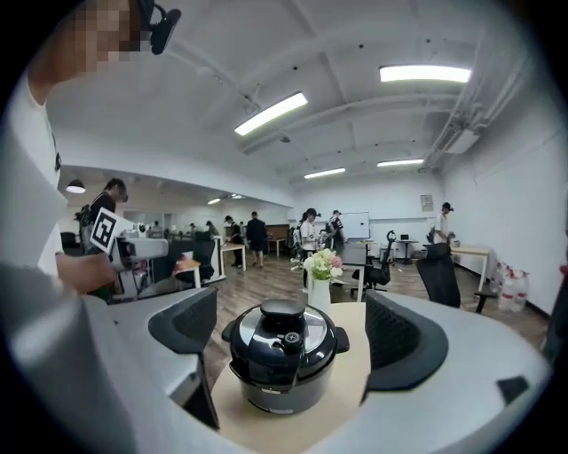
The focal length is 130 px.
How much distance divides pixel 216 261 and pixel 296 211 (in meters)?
3.971

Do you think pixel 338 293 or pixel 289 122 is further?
pixel 289 122

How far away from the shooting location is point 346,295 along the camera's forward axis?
2.133 metres

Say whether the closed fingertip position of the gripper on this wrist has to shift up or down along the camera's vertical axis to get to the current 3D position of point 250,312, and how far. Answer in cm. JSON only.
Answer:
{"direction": "down", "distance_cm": 18.3}

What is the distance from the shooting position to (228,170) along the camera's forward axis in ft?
10.297

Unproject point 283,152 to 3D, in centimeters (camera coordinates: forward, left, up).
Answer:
(390.4, 8.3, 230.8)

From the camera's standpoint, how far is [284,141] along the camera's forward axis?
7.634 ft

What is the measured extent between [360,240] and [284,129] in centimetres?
421.5

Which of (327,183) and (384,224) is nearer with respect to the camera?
(384,224)

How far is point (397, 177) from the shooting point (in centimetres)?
377.3

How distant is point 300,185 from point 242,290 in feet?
15.887

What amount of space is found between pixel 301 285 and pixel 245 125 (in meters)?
3.183

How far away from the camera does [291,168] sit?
15.434 feet

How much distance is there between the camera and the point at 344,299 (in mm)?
2015

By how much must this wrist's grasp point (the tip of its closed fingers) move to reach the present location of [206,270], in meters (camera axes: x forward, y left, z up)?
(1.905, 1.346, -0.694)

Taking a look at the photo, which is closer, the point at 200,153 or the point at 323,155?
the point at 200,153

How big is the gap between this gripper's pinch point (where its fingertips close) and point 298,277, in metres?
3.315

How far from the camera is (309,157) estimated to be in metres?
3.992

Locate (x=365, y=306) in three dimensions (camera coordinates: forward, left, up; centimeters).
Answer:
(64.6, -46.2, -47.1)

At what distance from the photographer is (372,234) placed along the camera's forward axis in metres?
4.287

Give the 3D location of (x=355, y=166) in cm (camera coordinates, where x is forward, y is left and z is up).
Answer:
(423.5, -247.3, 214.0)

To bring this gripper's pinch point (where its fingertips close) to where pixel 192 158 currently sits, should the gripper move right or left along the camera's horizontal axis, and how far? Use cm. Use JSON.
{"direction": "left", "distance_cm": 198.7}

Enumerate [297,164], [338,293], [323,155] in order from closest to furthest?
[338,293] < [323,155] < [297,164]

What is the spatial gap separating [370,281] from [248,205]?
604.3cm

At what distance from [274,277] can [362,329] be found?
298.9 centimetres

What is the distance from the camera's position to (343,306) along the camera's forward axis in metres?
0.681

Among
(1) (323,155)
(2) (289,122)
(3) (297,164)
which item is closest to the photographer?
(2) (289,122)
